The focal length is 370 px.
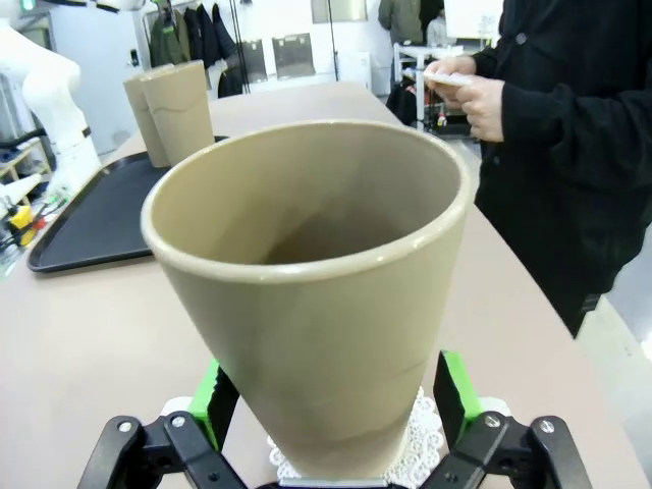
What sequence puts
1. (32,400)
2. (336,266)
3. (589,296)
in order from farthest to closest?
(589,296) > (32,400) > (336,266)

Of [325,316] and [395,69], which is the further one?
[395,69]

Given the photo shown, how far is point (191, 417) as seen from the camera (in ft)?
0.298

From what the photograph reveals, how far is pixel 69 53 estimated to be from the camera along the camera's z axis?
9.861 feet

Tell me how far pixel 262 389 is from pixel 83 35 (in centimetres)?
466.0

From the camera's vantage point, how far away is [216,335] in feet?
0.249

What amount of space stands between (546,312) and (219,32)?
400.5cm

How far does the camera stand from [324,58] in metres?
3.754

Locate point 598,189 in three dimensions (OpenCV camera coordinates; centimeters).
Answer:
(34.5, -8.4, 37.4)

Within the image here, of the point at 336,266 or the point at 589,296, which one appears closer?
the point at 336,266

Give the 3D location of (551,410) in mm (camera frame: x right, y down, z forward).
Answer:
(135, 93, 180)

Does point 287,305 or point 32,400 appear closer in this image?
point 287,305

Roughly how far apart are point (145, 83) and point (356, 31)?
13.093 ft

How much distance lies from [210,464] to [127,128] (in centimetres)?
457.7

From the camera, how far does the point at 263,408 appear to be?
9.8cm

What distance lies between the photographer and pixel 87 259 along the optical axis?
33.9cm

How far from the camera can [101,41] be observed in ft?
9.947

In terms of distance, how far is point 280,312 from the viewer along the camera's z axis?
6.3cm

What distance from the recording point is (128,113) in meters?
3.605

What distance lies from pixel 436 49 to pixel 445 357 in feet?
10.193

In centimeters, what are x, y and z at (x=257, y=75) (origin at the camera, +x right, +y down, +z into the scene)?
(-79.4, -204.6, 379.2)

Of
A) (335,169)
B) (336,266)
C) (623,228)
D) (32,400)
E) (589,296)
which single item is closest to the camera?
(336,266)

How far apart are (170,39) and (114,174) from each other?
3596 mm
